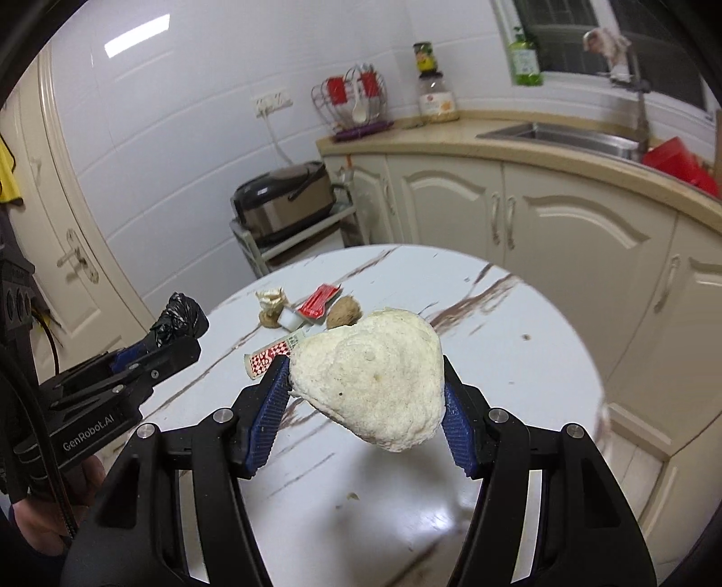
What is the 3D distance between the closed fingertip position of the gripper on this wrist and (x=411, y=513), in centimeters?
13.1

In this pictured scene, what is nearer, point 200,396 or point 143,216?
point 200,396

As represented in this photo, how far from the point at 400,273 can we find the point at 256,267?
787 millimetres

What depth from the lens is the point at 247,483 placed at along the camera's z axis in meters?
0.19

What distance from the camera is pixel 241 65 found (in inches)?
31.05

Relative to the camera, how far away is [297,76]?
0.93m

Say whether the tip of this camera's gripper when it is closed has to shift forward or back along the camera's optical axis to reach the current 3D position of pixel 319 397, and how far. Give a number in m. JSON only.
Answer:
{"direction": "back", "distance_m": 0.034}

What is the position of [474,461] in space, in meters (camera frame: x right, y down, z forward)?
(0.032, 0.047, 0.061)

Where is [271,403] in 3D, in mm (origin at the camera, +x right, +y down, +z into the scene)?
(-30, 39, 87)

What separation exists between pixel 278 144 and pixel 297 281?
2.897ft

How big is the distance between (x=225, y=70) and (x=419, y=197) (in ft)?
3.10

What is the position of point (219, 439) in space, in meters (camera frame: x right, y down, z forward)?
(-0.039, 0.042, 0.063)

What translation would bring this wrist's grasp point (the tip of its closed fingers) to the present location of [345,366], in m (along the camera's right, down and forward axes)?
(-0.006, -0.009, -0.032)

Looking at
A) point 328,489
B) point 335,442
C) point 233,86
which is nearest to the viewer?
point 328,489

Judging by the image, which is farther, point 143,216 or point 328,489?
point 143,216

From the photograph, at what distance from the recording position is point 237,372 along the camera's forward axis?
312 millimetres

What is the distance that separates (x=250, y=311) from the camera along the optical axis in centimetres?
41.4

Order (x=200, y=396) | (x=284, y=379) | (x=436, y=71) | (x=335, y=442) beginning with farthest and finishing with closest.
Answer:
(x=436, y=71) → (x=200, y=396) → (x=335, y=442) → (x=284, y=379)

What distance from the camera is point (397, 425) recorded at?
0.09 metres

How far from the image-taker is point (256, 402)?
0.269 ft

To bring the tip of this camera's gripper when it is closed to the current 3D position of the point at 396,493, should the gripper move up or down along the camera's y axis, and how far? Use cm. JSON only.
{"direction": "down", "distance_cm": 11.5}

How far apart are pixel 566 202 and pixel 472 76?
2.752 feet

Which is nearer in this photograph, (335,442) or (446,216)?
(335,442)

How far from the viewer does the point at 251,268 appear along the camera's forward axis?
1.18m

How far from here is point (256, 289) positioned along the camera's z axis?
462mm

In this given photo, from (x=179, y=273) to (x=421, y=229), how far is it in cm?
99.3

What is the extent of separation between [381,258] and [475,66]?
42.66 inches
